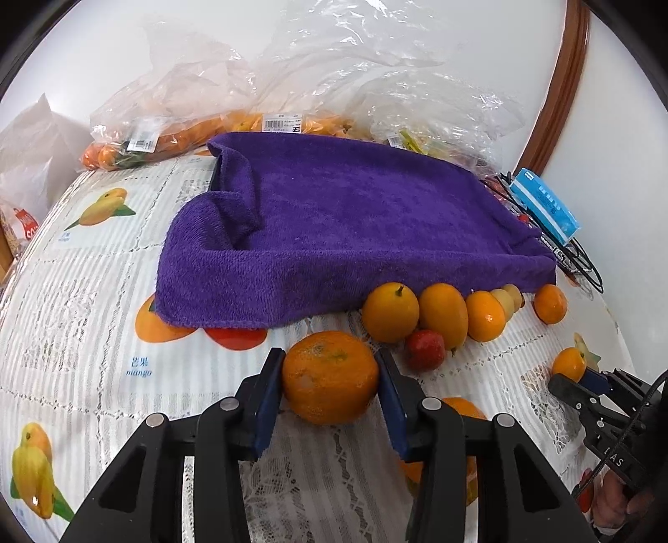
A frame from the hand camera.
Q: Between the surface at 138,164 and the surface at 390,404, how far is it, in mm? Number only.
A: 349
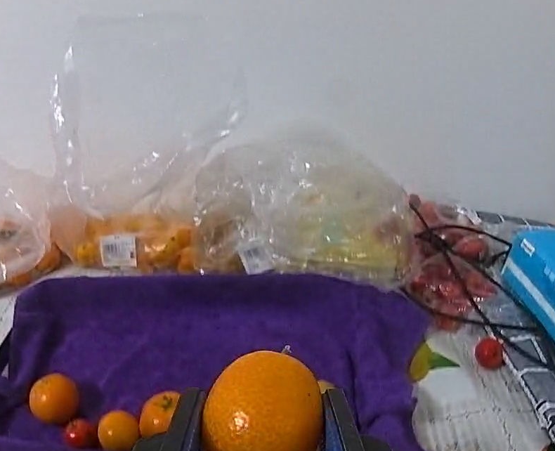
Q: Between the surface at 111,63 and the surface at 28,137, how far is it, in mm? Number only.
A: 284
